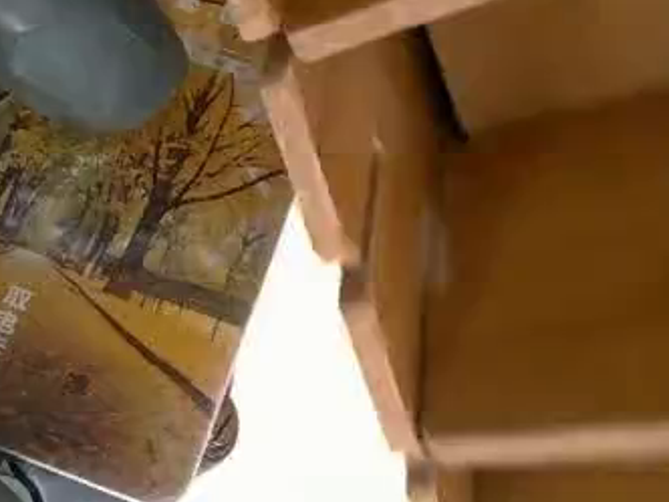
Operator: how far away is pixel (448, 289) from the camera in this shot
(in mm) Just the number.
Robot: 115
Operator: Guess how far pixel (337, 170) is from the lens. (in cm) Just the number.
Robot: 9.4
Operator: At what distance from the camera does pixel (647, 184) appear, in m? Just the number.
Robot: 0.115
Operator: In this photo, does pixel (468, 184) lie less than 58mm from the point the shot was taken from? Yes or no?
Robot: no
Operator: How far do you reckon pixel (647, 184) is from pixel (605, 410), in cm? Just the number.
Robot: 3.3
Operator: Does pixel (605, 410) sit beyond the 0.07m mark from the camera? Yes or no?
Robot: yes
